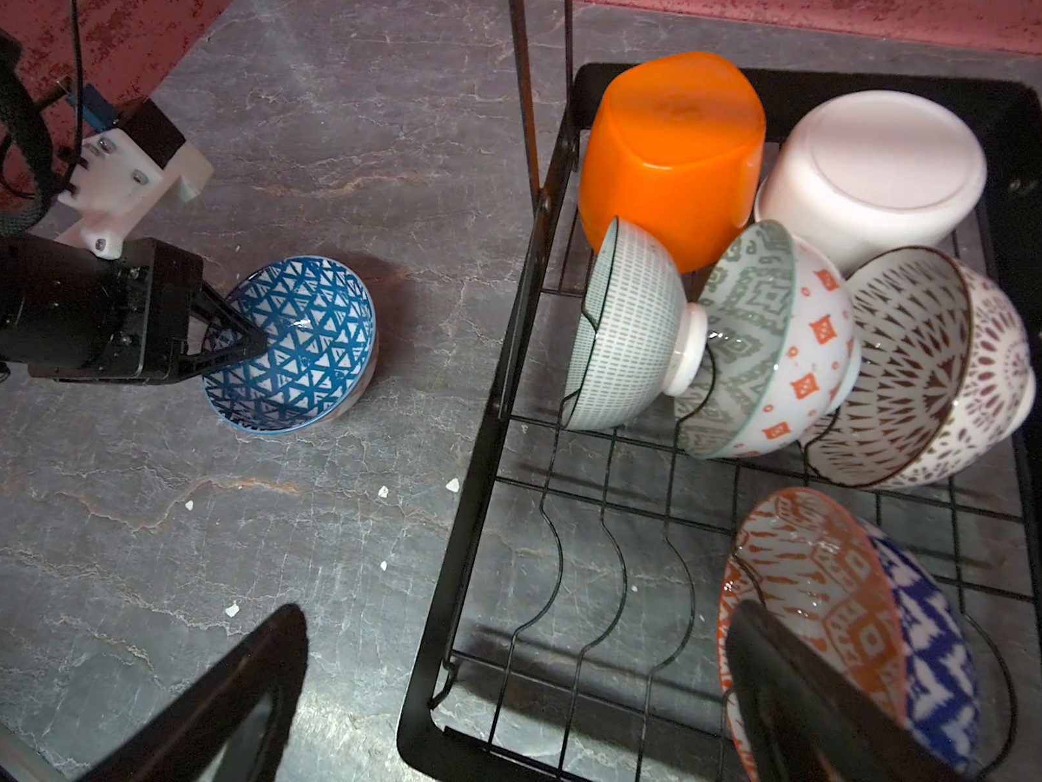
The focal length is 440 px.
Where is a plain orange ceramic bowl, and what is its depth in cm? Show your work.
Location: (671, 149)
Endpoints: (590, 135), (758, 180)
Span in pixels = √((758 - 590)² + (180 - 135)²) = 174 px
Physical span ≈ 10.0 cm
Depth = focal length × physical span / span in pixels = 440 × 10.0 / 174 = 25.3 cm
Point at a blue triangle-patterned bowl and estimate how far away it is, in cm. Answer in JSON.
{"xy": [299, 339], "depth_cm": 31.9}
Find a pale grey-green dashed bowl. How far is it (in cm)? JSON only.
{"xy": [630, 332], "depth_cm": 19.8}
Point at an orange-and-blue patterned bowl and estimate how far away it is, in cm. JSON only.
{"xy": [841, 608], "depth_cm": 21.0}
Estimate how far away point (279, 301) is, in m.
0.31
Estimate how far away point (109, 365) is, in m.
0.22
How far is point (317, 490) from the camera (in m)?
0.30
